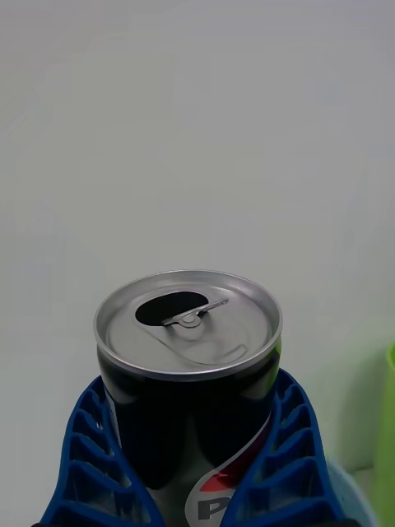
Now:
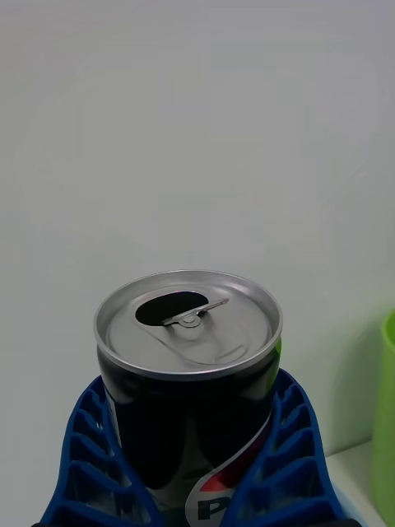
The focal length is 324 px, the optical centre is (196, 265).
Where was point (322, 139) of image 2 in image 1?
[344, 188]
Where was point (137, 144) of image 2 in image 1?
[195, 181]
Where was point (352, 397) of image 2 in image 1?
[360, 420]
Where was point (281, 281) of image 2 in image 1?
[301, 303]
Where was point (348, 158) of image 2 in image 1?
[365, 205]
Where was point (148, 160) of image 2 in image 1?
[203, 193]
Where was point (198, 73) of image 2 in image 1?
[249, 131]
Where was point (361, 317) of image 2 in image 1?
[371, 344]
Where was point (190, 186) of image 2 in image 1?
[233, 217]
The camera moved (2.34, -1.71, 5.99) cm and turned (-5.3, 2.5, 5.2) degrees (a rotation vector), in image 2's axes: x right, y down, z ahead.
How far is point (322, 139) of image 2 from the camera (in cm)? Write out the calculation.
Same point in image 1: (344, 188)
Lens distortion: small
Corrected for the turn = (344, 188) rotated by (5.3, -2.5, -5.2) degrees = (322, 145)
Shift in y = 145 - 139 = 6 px, too small to triangulate
Depth by eye ~ 28.8 cm
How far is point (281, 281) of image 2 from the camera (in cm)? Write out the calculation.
Same point in image 1: (301, 303)
Lens distortion: small
Corrected for the turn = (301, 303) rotated by (5.3, -2.5, -5.2) degrees = (287, 264)
Shift in y = 264 - 281 = -17 px
Pixels from centre = 264 - 265 = -1 px
Depth = (focal length * move down - pixels from centre * move ahead) / shift = (324 * (-1.71) - (-1) * 5.99) / (-17) = (-554.04 - (-5.99)) / (-17) = -548.05 / (-17) = 32.2 cm
